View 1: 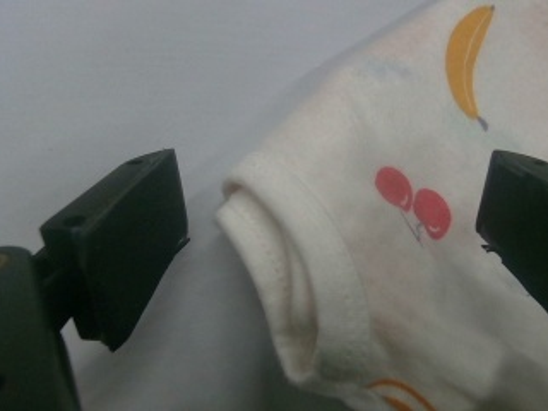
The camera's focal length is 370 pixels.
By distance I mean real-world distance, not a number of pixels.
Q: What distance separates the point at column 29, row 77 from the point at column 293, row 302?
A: roughly 109 mm
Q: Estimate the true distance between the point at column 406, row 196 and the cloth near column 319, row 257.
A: roughly 40 mm
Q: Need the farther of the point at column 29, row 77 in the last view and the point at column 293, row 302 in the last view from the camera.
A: the point at column 29, row 77 in the last view
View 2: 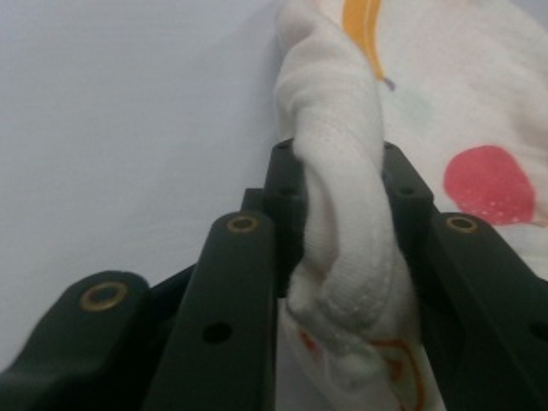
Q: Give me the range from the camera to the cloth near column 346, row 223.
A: roughly 77 mm
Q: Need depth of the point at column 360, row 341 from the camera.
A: roughly 76 mm
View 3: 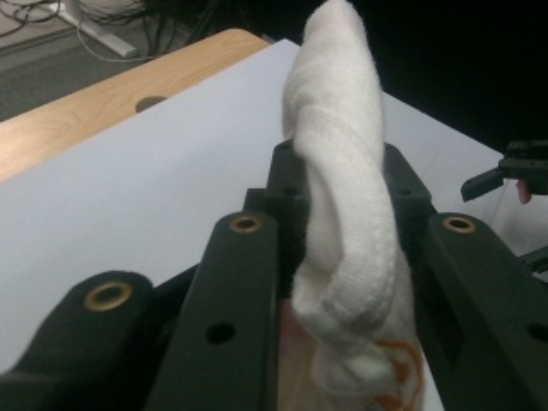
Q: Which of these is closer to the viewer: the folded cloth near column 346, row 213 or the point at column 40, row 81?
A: the folded cloth near column 346, row 213
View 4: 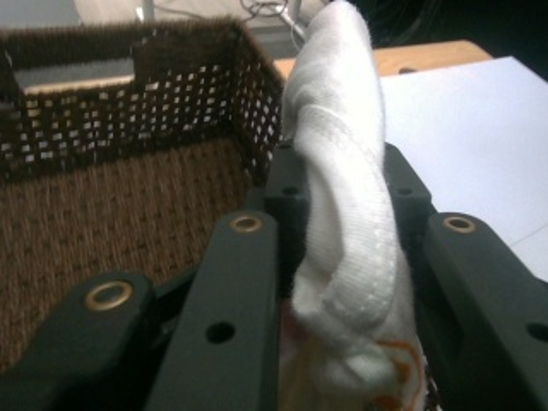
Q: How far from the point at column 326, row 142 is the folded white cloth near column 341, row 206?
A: roughly 18 mm
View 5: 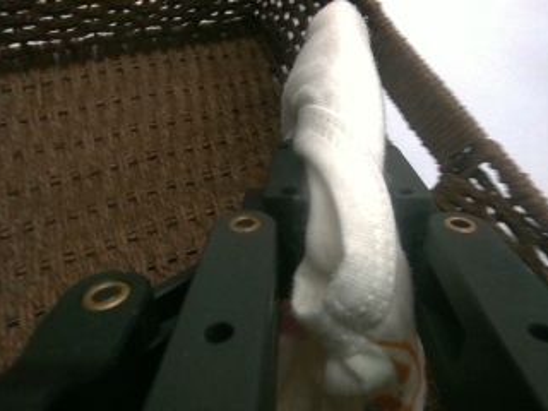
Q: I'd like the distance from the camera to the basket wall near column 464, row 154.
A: roughly 163 mm
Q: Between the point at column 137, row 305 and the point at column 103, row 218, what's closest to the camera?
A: the point at column 137, row 305
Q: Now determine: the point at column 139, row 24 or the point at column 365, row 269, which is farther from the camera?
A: the point at column 139, row 24
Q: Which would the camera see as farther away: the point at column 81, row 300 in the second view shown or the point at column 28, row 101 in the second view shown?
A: the point at column 28, row 101 in the second view shown
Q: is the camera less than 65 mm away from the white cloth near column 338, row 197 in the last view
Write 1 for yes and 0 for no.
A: 0
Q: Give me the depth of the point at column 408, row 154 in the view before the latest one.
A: roughly 434 mm
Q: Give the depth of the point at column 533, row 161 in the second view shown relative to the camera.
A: roughly 112 mm
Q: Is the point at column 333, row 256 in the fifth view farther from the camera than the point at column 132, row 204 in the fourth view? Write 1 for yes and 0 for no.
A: 0
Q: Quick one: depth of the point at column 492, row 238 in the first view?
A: roughly 89 mm
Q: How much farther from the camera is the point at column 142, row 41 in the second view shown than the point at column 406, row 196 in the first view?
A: 20 mm
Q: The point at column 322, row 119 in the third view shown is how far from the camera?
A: roughly 92 mm
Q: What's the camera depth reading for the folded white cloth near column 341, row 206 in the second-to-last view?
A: roughly 81 mm
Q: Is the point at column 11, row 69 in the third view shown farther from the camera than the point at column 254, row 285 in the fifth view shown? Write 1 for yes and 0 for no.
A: 1
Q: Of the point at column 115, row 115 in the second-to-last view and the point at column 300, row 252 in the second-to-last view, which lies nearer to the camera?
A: the point at column 300, row 252 in the second-to-last view
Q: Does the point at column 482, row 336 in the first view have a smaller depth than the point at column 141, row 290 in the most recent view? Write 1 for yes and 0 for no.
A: 0
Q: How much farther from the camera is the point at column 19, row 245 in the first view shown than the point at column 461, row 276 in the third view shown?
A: 45 mm
